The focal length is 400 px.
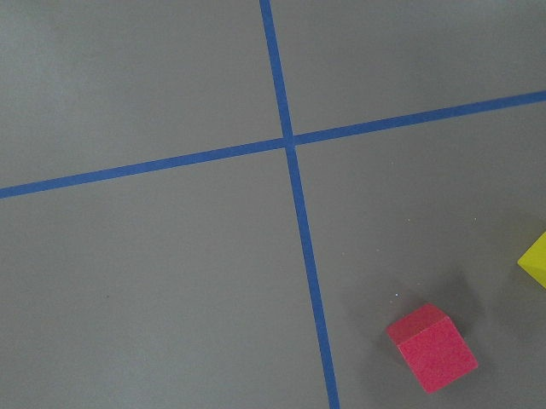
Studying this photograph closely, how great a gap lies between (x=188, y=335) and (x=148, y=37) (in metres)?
0.306

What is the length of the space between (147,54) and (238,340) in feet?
0.996

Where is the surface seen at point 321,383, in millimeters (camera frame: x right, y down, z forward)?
(48, 175, 391)

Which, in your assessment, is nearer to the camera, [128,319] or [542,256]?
[542,256]

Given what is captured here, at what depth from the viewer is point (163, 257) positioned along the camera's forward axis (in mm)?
400

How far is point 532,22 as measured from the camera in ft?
1.254

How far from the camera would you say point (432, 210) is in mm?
386

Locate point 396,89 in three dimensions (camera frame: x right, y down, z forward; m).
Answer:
(0.121, -0.115, 0.389)

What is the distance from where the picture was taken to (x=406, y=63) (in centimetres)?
38.9

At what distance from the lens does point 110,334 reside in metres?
0.403

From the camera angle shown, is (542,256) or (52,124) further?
(52,124)

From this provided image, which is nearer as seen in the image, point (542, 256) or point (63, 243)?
point (542, 256)

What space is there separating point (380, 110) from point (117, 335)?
1.140ft

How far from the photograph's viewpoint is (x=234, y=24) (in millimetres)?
398

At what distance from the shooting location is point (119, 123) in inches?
15.91

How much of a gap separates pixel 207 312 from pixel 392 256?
192 mm

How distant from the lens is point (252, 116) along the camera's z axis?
0.397 meters

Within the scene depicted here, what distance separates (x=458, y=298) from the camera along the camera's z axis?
38.4 centimetres

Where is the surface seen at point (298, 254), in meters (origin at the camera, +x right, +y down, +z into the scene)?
(0.025, 0.048, 0.393)

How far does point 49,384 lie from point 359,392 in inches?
12.46

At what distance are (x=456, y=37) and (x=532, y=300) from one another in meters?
0.266
